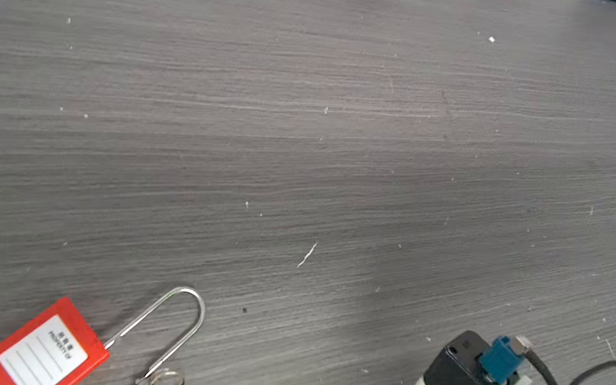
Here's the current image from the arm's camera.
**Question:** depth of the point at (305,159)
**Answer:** 31.9 centimeters

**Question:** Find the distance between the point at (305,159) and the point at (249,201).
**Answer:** 6.1 centimeters

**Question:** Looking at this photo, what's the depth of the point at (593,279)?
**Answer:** 40.0 centimeters

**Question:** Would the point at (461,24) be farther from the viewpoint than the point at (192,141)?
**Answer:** yes

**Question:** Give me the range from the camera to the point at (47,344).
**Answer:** 18.6 centimeters

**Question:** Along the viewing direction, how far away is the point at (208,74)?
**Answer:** 31.3 centimeters

